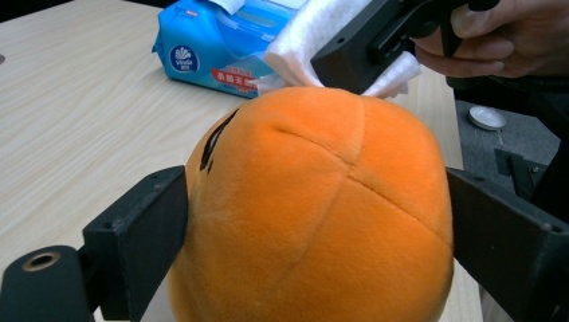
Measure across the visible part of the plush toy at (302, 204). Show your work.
Real size ≈ 7.5 cm
Edge pixels: (189, 204), (448, 204)
Size in pixels = 448 - 189 = 259 px
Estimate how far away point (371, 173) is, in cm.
7.4
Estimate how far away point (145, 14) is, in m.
0.452
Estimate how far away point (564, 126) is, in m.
0.267
